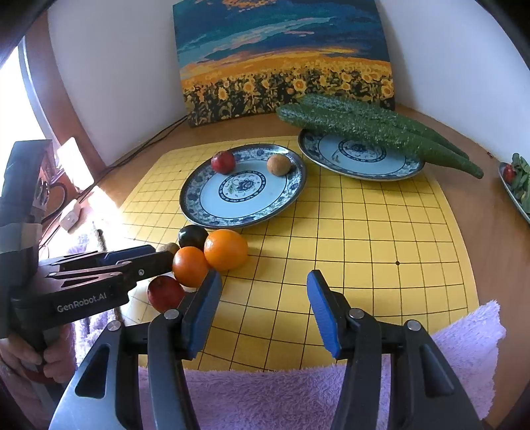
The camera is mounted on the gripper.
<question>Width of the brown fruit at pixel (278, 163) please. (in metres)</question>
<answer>I'd say 0.026 metres.</answer>
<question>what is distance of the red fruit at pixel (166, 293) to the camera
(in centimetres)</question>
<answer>Its depth is about 13.4 centimetres.</answer>
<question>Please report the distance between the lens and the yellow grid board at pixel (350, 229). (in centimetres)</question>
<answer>Depth: 17.1 centimetres.</answer>
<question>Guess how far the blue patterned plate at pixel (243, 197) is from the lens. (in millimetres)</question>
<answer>The depth is 217 millimetres.</answer>
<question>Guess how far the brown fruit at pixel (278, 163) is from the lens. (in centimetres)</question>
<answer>Depth: 21.5 centimetres.</answer>
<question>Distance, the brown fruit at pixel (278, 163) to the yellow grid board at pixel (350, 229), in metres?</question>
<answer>About 0.103 metres apart.</answer>
